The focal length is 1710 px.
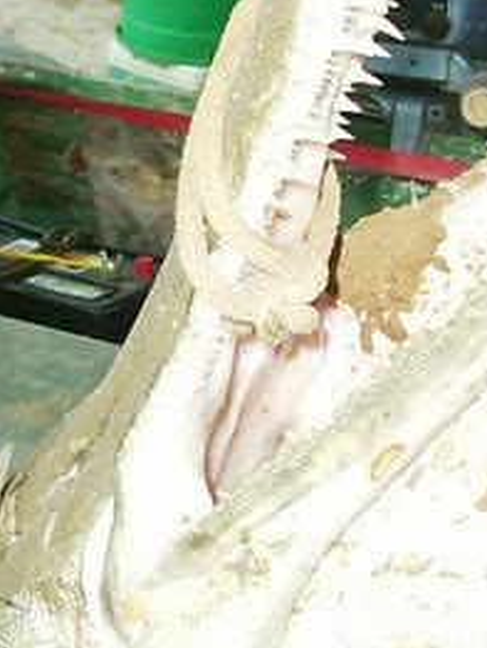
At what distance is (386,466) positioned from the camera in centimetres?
126

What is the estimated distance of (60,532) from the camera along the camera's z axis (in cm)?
137

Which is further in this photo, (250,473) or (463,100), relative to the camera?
(463,100)

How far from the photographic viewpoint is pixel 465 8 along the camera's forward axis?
12.2 ft

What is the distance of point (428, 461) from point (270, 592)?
154mm

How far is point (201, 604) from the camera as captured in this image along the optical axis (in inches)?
50.0

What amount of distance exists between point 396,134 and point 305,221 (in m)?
2.60

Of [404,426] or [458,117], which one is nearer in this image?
[404,426]

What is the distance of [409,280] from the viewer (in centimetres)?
137

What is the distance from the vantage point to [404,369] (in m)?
1.26

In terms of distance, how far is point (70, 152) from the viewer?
3812mm

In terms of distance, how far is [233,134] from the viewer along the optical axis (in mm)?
1265

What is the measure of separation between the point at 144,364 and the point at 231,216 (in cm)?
15

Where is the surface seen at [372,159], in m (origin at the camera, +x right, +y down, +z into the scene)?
(0.24, -0.31, 3.19)

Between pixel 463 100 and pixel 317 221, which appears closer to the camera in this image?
pixel 317 221

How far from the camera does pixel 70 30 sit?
29.1 feet

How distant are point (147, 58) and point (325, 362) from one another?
12.7ft

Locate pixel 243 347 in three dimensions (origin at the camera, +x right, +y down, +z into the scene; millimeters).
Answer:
(0, 19, 1388)

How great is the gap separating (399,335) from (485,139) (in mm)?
2296

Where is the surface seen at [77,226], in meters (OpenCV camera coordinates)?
(-0.37, -0.22, 3.90)

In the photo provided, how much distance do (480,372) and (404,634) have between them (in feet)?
0.77
